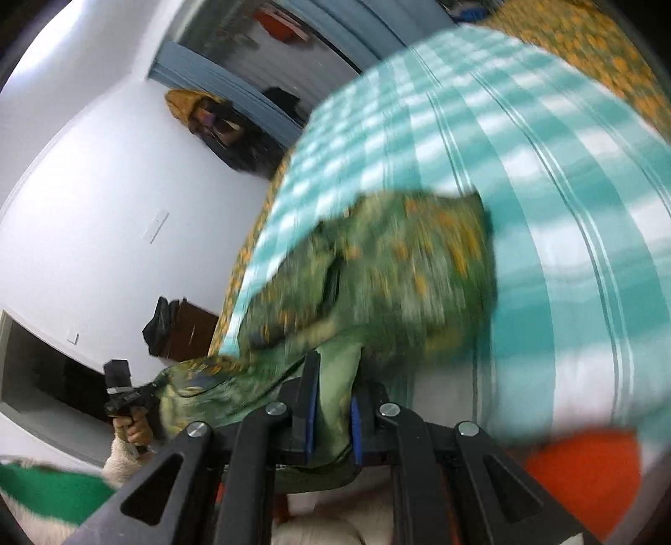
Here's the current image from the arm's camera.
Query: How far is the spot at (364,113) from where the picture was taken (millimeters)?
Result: Close to 857 mm.
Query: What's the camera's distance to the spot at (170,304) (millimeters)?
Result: Depth: 1506 mm.
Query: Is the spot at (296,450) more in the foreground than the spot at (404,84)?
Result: yes
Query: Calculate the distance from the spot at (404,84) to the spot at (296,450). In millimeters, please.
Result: About 1151 mm, straight-line.
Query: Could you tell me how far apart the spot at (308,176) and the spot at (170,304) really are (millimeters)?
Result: Estimated: 1286 mm.
